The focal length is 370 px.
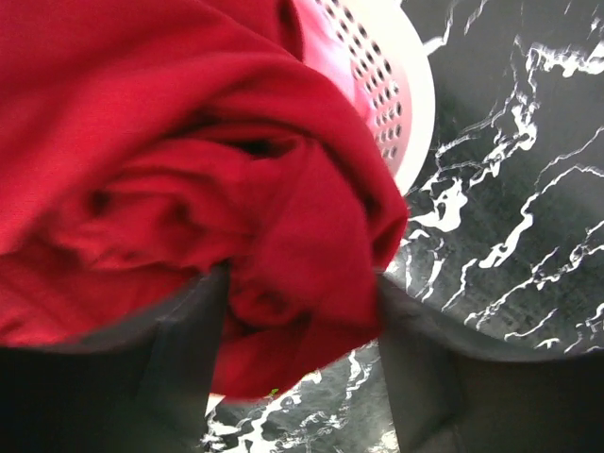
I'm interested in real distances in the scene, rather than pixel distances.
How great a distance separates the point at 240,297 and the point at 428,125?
0.128 metres

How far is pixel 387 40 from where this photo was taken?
186 millimetres

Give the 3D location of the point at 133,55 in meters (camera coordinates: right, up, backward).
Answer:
(-0.055, 0.057, -0.119)

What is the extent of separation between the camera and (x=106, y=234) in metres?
0.127

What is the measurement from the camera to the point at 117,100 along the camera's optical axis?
0.105 meters

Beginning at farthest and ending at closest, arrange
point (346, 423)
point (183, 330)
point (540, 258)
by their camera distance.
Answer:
point (346, 423) > point (540, 258) > point (183, 330)

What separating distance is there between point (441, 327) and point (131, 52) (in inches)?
4.90

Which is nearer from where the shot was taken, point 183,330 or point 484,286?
point 183,330

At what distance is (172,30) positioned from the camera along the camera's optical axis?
119mm

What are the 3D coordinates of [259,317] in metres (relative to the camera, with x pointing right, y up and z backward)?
(-0.016, -0.032, -0.136)

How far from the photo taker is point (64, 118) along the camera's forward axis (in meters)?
0.106

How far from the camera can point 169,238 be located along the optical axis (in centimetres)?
13.0

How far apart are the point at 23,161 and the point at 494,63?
28.6 centimetres

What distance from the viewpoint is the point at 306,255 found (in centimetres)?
11.4

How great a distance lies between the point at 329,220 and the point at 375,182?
2.6 centimetres

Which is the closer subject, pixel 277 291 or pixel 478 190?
pixel 277 291

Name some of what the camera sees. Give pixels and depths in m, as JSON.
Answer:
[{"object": "white basket", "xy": [411, 104], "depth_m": 0.186}, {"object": "dark red shirt", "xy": [189, 170], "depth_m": 0.116}]

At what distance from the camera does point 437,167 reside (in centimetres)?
27.4
